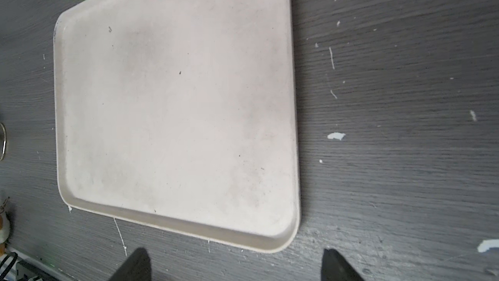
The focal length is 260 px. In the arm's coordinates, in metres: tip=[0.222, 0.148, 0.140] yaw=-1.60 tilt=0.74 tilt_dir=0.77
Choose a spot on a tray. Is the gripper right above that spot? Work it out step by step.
Tray: pixel (176, 89)
Where the gripper would land: (333, 187)
Gap right in the image ≈ -0.163 m
Gap up in the image ≈ 0.079 m
Image right, in the arm's axes = (cos(yaw), sin(yaw)) = (cos(-1.60), sin(-1.60)) = (-0.029, -1.000)
Image up, in the arm's axes = (-sin(yaw), cos(yaw)) = (1.000, -0.029)
Move = gap right × image right + gap up × image up = -0.163 × (-0.029, -1.000) + 0.079 × (1.000, -0.029) = (0.084, 0.161) m
Goal = tip + move = (0.222, 0.148) + (0.084, 0.161) = (0.306, 0.309) m
Length of the move = √(0.084² + 0.161²) = 0.182 m
Lined up (within 0.02 m)? 0.182 ≥ 0.02, so no
